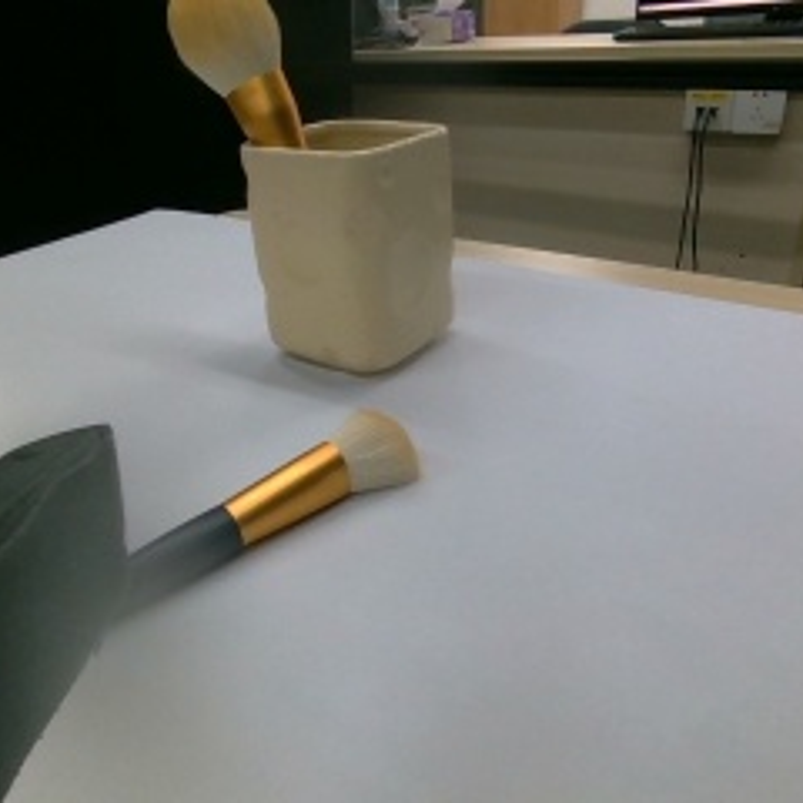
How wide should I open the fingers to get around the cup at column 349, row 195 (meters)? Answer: Something like 0.095 m.
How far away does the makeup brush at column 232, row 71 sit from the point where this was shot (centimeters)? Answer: The camera is 31.6 cm from the makeup brush at column 232, row 71.
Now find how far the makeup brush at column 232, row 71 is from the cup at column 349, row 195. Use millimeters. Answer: That's roughly 76 mm.
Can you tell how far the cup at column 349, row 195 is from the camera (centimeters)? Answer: Estimated at 31.2 cm.
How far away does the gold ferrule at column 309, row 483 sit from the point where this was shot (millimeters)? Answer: About 262 mm from the camera.
